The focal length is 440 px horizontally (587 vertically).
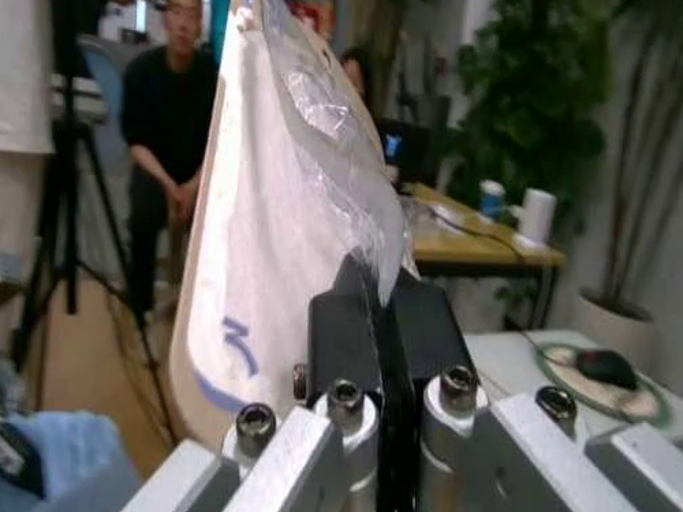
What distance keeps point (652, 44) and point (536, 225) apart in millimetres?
1154

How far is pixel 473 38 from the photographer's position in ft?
9.278

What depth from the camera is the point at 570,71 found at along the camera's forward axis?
7.920ft

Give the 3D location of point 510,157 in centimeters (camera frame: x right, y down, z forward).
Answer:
(92.4, -40.5, 249.7)

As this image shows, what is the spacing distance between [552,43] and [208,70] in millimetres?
1841

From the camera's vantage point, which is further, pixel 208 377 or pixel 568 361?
pixel 568 361

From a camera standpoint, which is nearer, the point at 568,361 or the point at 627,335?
the point at 568,361

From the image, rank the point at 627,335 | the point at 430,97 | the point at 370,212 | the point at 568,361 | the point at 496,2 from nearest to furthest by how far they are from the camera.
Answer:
the point at 370,212 < the point at 568,361 < the point at 627,335 < the point at 496,2 < the point at 430,97

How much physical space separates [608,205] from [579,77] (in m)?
0.601

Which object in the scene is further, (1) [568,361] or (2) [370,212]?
(1) [568,361]

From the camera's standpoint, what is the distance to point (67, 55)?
1.110m

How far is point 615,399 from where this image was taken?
74.6cm

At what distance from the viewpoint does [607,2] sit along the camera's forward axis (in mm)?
2275

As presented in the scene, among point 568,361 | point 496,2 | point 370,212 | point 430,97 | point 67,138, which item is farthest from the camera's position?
point 430,97

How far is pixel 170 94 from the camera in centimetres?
208.5

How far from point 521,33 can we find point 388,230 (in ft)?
9.193

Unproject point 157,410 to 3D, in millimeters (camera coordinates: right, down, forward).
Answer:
(-739, 464, 1728)

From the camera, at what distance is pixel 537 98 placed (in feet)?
8.151

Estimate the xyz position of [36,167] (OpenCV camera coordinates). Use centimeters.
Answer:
(-70.1, -15.3, 98.2)

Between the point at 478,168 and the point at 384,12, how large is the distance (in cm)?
155.5

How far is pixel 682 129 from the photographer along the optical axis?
2207 millimetres

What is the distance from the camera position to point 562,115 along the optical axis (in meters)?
2.443

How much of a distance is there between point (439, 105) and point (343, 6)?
881 mm
